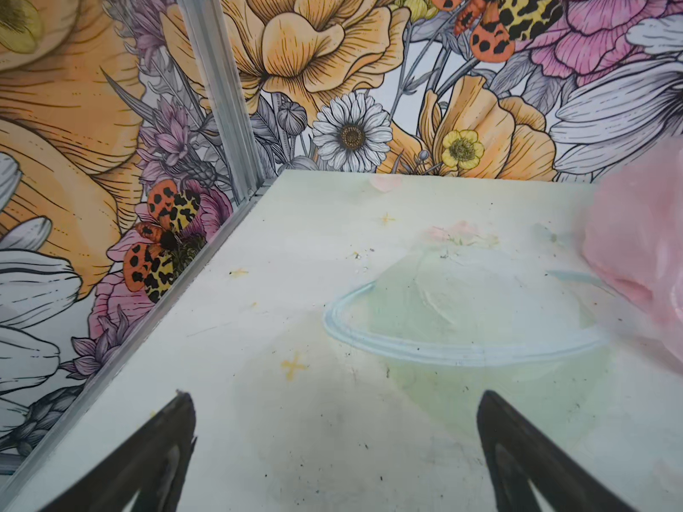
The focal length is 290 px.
<question>I'd like to know which is nearer the camera: the spot at pixel (97,275) or the spot at pixel (555,94).</question>
<answer>spot at pixel (97,275)</answer>
<question>In the actual world, the spot at pixel (427,160) is how far from the spot at pixel (107,274) (mm)? Number only.</question>
<answer>441</answer>
<question>Work out which of the spot at pixel (175,227) and the spot at pixel (107,274) is closer to the camera.</question>
<answer>spot at pixel (107,274)</answer>
<question>Answer this for the image: the spot at pixel (289,475) closer to the camera than the spot at pixel (278,326)?</question>
<answer>Yep.</answer>
<question>How much is the distance from the spot at pixel (278,326) to the spot at pixel (175,227) (mm)? Number only.</question>
<answer>223</answer>
